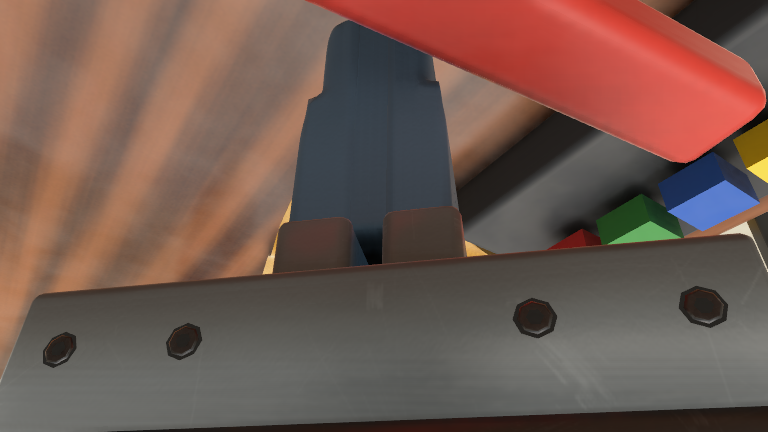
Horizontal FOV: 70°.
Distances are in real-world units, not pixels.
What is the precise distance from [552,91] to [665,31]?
0.063 feet

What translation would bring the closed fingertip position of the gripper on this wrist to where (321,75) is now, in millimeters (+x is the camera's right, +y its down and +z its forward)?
(-35, -45, 169)

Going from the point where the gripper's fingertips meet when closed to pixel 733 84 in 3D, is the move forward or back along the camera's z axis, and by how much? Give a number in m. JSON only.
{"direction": "back", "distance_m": 0.036}

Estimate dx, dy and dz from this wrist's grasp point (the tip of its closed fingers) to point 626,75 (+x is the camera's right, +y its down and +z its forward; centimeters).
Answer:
(3.7, 0.8, -3.9)

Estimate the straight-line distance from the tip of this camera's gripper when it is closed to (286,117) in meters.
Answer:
0.20

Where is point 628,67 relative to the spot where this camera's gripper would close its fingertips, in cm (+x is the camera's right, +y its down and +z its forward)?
(3.7, 0.7, -4.0)

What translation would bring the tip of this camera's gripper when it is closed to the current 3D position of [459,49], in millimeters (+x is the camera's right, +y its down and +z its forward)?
(10, 5, -42)

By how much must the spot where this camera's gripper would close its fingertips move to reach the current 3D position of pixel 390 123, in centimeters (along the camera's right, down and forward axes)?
(-0.1, 1.5, -3.5)

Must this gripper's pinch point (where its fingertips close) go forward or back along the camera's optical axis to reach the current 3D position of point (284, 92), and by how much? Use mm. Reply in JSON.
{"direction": "forward", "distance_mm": 180}

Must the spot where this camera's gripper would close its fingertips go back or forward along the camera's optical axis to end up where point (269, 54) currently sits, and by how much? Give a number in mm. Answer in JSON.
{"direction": "forward", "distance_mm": 159}

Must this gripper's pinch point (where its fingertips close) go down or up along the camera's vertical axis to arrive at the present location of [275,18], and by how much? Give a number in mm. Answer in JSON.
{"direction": "up", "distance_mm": 66}

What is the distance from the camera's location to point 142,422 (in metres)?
0.07

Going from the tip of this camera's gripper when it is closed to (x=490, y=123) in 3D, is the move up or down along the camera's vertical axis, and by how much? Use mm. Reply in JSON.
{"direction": "up", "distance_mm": 23}

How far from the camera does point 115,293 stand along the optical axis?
2.99 inches

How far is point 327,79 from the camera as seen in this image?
0.10 m

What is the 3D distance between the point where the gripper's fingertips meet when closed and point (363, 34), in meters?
0.02

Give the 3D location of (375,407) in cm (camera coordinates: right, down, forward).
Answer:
(-0.1, 2.1, 6.0)

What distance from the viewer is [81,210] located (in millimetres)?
404

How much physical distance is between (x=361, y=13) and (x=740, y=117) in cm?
6.8

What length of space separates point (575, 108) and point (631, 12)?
17mm
